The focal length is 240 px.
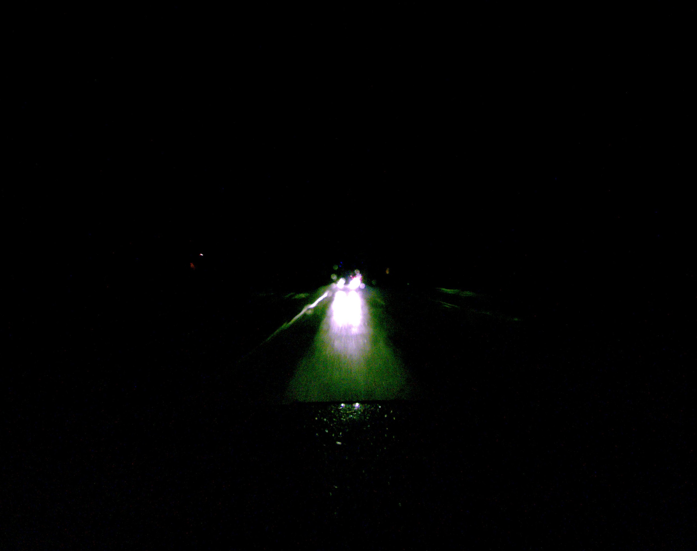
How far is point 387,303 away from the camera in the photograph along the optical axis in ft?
45.8

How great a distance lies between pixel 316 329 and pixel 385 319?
8.84 ft

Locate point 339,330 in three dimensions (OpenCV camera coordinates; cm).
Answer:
(-31, 158, 745)

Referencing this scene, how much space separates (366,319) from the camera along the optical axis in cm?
933

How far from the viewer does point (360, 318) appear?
946cm

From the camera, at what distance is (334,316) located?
10034mm

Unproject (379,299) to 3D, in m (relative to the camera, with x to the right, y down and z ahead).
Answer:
(1.94, 1.42, 16.19)

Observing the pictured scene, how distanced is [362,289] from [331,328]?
61.3 ft

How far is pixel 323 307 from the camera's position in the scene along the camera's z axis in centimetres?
1322

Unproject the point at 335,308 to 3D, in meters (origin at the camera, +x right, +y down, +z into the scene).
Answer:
(-0.75, 1.57, 12.84)

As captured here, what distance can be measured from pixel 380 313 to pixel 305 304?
16.7 ft

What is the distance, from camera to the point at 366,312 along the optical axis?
1088 centimetres

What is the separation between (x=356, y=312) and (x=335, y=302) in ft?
16.0

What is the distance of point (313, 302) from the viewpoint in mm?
14775

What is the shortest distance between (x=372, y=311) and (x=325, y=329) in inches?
154

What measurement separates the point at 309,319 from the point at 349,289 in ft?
60.5

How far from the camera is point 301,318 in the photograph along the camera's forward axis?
31.9 ft

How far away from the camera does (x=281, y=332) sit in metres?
7.01
